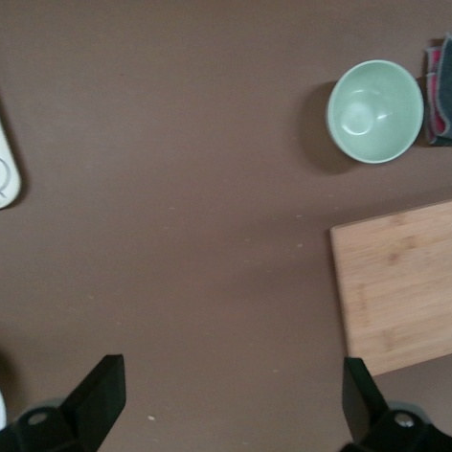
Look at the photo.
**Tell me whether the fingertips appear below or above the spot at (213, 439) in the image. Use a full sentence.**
The fingertips appear above the spot at (213, 439) in the image.

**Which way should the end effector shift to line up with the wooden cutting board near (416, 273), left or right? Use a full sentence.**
To line up with the wooden cutting board near (416, 273), the gripper must shift right.

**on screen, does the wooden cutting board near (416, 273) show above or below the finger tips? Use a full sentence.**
The wooden cutting board near (416, 273) appears above the finger tips in the photo.

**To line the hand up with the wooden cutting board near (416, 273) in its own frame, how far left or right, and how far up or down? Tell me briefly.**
The gripper should go 23.8 cm right and 4.4 cm down.

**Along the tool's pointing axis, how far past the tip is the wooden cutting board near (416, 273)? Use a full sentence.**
Depth-wise, along the approach, the wooden cutting board near (416, 273) lies in front of the fingers by 36.6 cm.

